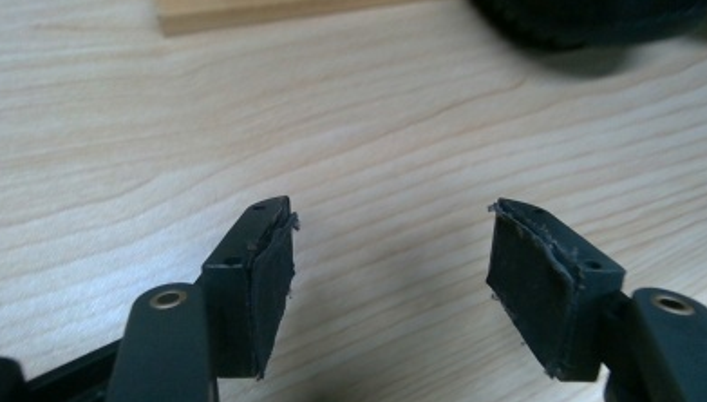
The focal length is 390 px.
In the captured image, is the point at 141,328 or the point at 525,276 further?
the point at 525,276

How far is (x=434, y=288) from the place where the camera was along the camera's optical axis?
0.396 feet

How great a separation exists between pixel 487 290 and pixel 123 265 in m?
0.111

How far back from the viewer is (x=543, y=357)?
0.079m

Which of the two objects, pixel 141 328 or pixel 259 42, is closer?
pixel 141 328

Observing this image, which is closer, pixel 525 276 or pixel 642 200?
pixel 525 276

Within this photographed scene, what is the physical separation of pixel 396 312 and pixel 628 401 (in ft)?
0.205

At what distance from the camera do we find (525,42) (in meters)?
0.190

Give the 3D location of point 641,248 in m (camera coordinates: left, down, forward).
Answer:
(-0.099, 0.017, 0.134)

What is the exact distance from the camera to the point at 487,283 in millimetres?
125

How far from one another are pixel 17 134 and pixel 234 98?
0.075 metres

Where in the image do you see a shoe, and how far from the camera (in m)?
[595,9], 0.149 m

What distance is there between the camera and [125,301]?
111mm

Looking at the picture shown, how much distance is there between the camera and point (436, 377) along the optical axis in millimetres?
108

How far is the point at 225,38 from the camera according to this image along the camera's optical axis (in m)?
0.172

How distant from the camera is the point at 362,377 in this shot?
10.6 cm

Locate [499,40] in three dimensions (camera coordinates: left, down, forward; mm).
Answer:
(-71, -77, 189)

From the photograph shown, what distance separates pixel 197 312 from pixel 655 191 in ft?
0.542
